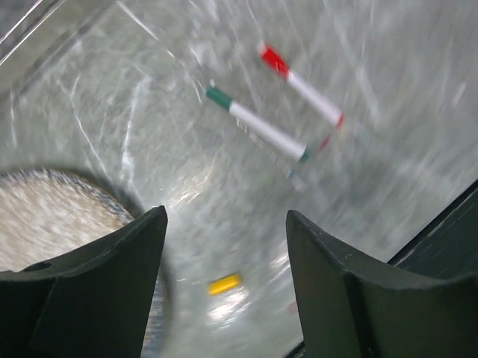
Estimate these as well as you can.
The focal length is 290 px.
Q1. how much further does the gripper need to advance to be level with the speckled plate at (54, 212)
Tell me briefly.
A1. Around 8.7 centimetres forward.

Q2. Right or left: which way to slide the gripper toward the speckled plate at (54, 212)? Tell me briefly.
A2. Easy: left.

